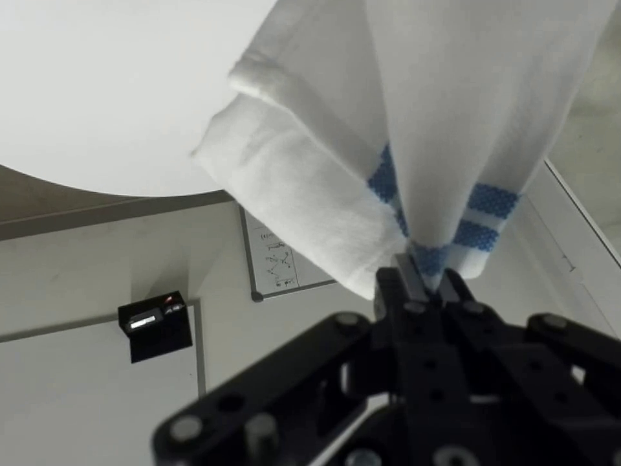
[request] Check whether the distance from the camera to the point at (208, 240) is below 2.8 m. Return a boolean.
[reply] True
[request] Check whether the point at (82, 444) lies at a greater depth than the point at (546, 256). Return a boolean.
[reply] False
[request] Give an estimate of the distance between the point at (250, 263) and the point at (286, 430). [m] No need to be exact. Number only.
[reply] 1.6
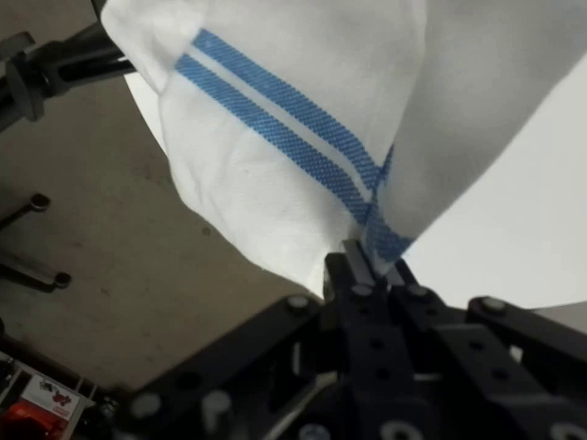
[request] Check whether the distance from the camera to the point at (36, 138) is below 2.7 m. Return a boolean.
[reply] True
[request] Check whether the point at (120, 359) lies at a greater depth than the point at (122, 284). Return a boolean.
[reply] True
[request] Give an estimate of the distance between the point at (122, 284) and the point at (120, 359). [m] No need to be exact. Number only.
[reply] 0.5
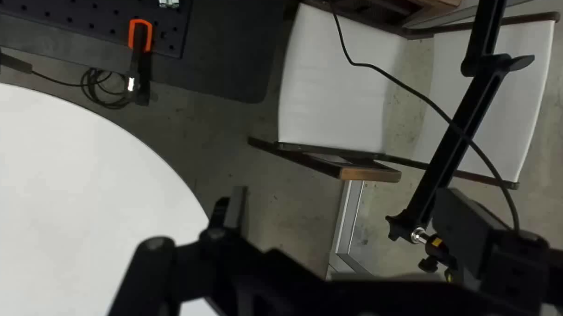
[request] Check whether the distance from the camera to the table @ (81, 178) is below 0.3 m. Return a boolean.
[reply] False
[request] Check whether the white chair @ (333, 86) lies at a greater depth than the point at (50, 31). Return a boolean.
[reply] True
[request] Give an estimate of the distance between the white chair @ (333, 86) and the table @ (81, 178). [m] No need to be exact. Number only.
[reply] 0.7
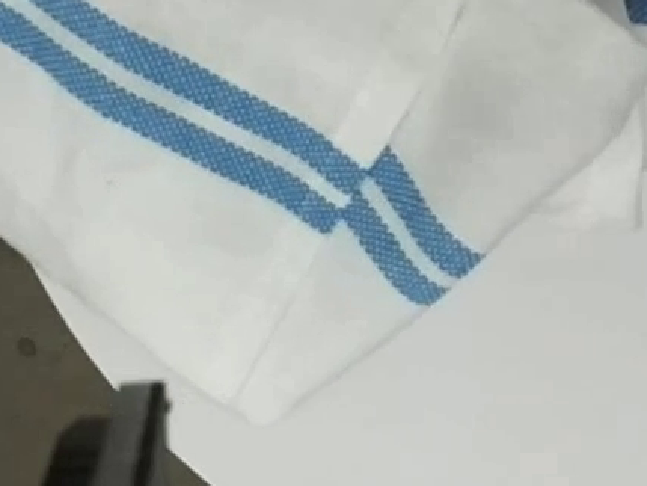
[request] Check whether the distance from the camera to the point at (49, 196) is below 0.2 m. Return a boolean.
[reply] False
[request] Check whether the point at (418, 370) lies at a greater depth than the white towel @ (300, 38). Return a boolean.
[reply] True
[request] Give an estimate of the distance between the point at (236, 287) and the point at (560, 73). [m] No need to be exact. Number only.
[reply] 0.1
